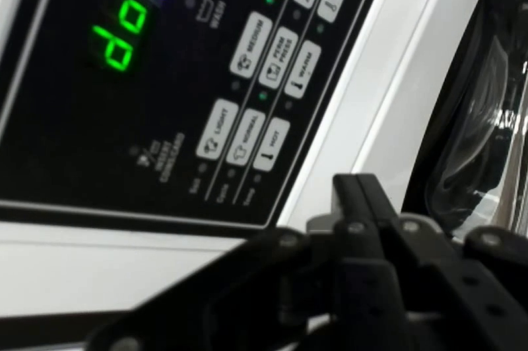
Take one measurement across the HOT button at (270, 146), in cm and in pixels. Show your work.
True size ≈ 2.4 cm
Opposite edges: (261, 170), (282, 119)
Size in the image = √((282 - 261)² + (170 - 119)²) = 55 px
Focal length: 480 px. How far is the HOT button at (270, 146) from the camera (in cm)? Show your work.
Distance = focal length · true size / size in the image = 480 · 2.4 / 55 = 20.9 cm
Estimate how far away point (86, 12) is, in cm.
14.2
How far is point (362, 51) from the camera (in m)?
0.224
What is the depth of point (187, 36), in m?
0.165
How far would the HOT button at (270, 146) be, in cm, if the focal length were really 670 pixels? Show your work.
Distance = focal length · true size / size in the image = 670 · 2.4 / 55 = 29.2 cm
